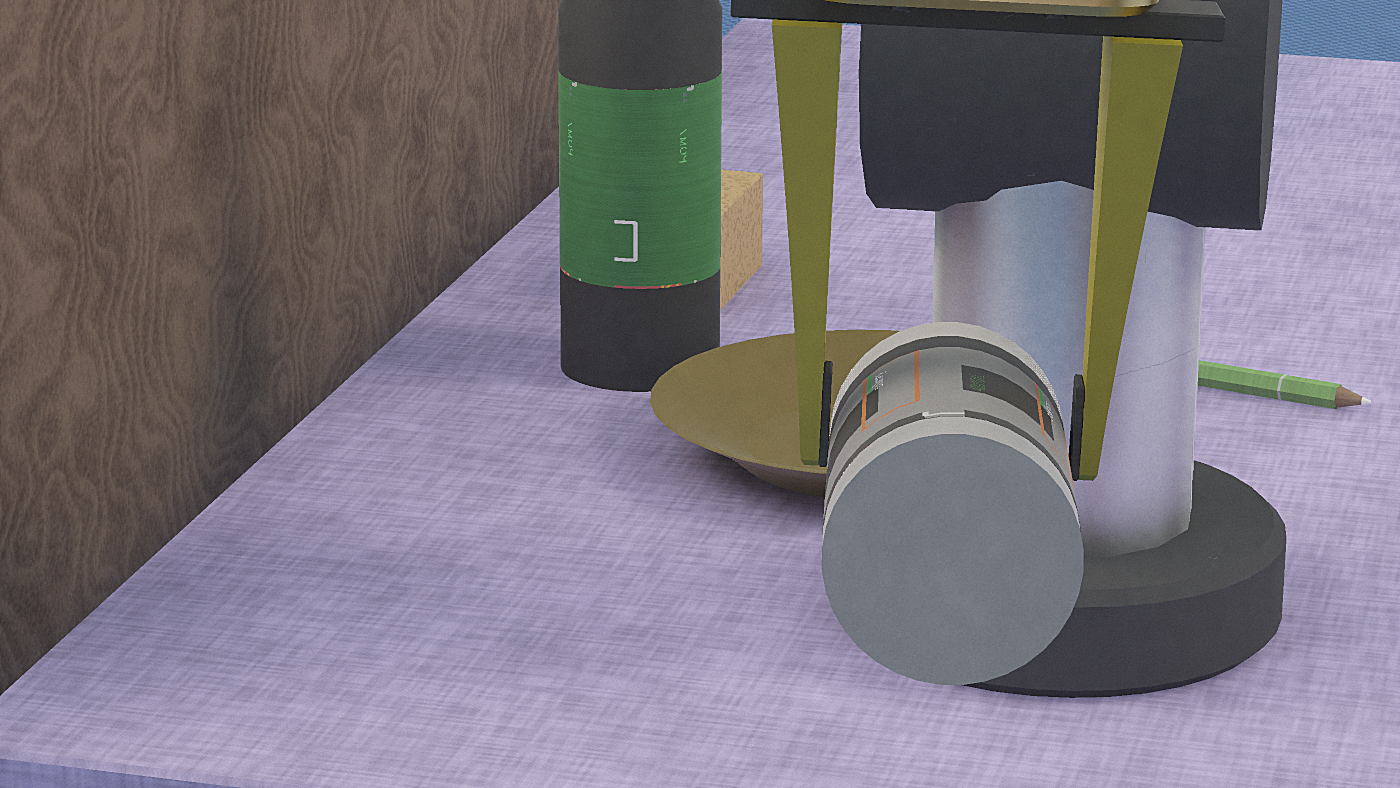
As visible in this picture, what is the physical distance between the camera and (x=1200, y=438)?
1.374m

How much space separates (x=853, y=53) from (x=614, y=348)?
1.728 ft

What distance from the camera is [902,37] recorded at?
1113 mm

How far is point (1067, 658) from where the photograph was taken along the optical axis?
1146 mm

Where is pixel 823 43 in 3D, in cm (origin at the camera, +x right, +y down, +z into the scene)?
(2.7, -7.8, 85.2)

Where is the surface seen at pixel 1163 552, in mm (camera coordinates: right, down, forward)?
(142, 48, 1172)

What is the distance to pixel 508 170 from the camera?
179.4cm

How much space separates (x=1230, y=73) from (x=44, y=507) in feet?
1.480

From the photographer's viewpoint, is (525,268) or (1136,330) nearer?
(1136,330)

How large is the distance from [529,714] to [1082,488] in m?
0.180

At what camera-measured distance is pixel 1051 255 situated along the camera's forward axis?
1.137 meters

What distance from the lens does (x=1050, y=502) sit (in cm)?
81.5

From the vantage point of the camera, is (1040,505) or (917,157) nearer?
(1040,505)

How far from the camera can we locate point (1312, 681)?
1167mm

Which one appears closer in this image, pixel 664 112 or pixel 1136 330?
pixel 1136 330

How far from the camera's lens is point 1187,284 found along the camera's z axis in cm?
115.8

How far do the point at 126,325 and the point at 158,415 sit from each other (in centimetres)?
4.9

